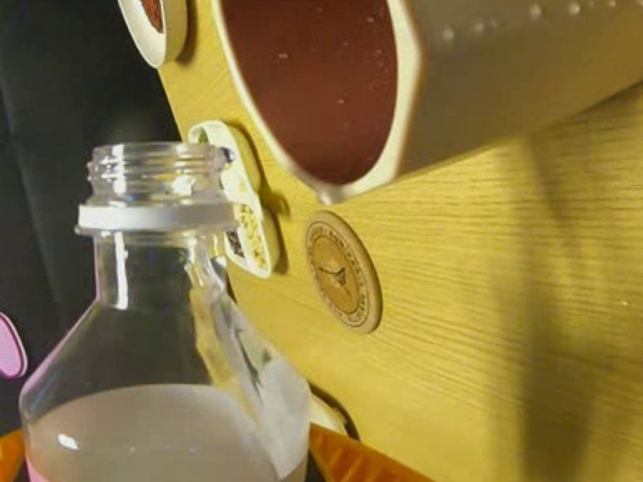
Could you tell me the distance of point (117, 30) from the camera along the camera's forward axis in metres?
0.75

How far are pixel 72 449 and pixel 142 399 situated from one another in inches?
0.70

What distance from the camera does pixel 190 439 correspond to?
91mm

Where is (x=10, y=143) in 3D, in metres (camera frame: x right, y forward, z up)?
(-0.445, 0.684, 0.161)

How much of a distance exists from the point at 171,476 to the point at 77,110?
76.4 cm

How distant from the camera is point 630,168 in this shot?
0.18 metres

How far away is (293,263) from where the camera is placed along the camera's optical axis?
1.588ft

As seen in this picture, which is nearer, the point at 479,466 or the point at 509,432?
the point at 509,432

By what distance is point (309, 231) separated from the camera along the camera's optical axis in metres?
0.43

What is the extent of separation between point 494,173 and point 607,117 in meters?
0.07

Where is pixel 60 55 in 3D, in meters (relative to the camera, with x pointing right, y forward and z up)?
(-0.387, 0.716, 0.327)

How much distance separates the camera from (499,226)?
0.26 meters

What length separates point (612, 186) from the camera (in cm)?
19.1

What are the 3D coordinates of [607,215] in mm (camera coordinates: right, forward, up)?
(117, 198, 9)

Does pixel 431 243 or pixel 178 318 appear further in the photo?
pixel 431 243

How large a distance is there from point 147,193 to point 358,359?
36.4cm

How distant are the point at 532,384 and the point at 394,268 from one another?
12.6 centimetres

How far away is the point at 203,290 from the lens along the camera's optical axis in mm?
106

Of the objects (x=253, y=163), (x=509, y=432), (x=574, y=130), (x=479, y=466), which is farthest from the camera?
(x=253, y=163)

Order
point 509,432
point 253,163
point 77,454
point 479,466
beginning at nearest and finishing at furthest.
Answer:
1. point 77,454
2. point 509,432
3. point 479,466
4. point 253,163

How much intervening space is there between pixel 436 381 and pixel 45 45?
0.76m

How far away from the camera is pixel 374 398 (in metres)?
0.43

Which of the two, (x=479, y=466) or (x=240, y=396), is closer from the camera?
(x=240, y=396)
